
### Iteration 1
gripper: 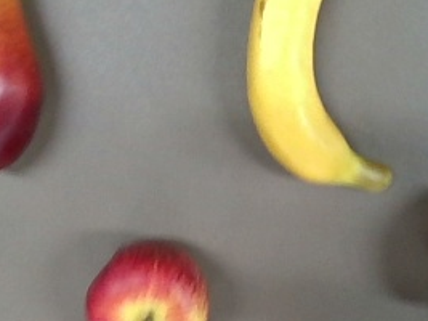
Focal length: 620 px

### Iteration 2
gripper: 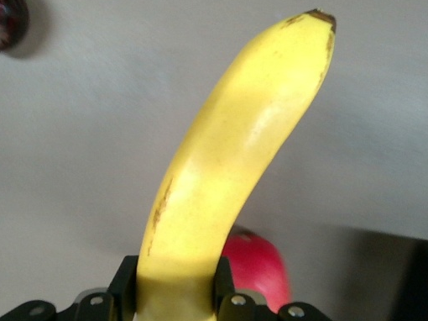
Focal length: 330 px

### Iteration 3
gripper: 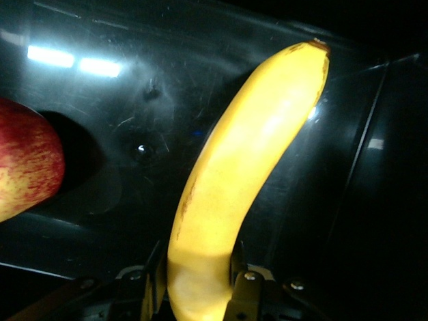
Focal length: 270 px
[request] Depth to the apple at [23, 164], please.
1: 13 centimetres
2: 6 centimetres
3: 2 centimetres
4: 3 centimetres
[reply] 1: 13 centimetres
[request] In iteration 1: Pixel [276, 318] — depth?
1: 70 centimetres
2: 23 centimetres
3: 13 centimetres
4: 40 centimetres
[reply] 4: 40 centimetres
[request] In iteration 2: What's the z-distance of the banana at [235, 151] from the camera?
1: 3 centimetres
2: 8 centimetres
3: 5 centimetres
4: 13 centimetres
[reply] 4: 13 centimetres
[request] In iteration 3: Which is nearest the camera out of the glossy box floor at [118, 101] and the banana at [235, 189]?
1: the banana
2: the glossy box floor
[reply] 1: the banana
